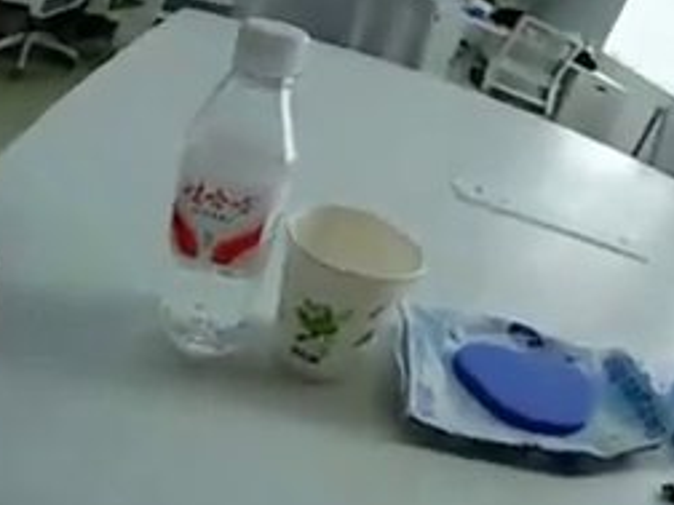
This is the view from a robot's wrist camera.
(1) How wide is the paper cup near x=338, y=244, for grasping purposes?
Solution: 5.9 cm.
